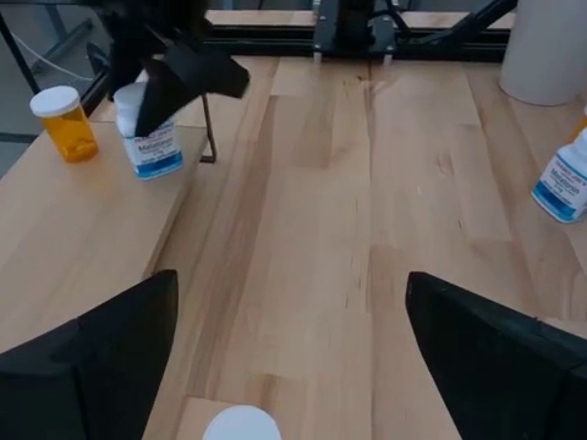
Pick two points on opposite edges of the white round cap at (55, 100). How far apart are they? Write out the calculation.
Physical span ~ 4.6 cm
Opposite edges: (31, 107), (78, 95)
Span in pixels = sqrt((78 - 31)**2 + (107 - 95)**2) = 49 px
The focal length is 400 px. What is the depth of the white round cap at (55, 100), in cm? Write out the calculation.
Depth = focal length * physical span / span in pixels = 400 * 4.6 / 49 = 37.6 cm
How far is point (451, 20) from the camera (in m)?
0.698
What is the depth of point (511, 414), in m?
0.070
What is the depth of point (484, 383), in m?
0.077
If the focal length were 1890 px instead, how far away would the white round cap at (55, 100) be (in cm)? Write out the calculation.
Depth = focal length * physical span / span in pixels = 1890 * 4.6 / 49 = 177.4 cm
